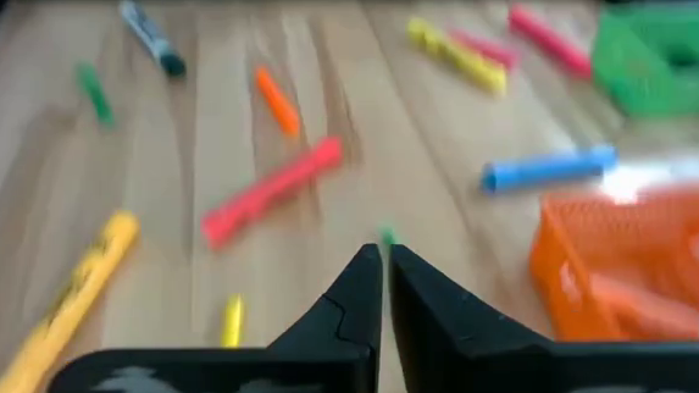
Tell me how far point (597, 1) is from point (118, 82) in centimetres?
60.5

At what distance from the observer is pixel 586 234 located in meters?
0.258

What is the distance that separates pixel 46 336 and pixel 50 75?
0.833 ft

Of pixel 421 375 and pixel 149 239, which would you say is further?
pixel 149 239

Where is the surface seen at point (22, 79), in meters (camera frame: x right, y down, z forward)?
(-0.279, -0.099, 0.339)

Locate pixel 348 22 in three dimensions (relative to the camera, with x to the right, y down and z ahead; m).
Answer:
(-0.001, -0.196, 0.447)

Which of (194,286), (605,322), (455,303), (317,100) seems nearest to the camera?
(455,303)

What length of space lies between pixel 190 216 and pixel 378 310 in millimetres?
229

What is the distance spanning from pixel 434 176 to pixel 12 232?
11.38 inches

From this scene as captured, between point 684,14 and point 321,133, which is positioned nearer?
point 321,133

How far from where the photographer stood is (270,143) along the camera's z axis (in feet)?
1.047

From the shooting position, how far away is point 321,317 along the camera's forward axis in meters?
0.067

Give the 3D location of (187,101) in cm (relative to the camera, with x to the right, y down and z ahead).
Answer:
(-13.9, -8.1, 34.1)

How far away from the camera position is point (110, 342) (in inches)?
8.46

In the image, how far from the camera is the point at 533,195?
0.309 metres

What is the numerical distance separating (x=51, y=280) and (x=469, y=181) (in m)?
0.288

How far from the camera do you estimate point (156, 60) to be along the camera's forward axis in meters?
0.359

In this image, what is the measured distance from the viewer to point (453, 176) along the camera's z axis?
314mm

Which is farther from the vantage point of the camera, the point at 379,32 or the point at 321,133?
the point at 379,32

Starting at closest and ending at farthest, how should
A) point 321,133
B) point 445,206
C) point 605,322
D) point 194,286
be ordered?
point 605,322
point 194,286
point 445,206
point 321,133

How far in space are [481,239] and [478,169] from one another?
6.9cm

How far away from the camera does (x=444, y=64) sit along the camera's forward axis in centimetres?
41.3

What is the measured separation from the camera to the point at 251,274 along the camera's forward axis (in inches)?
9.76
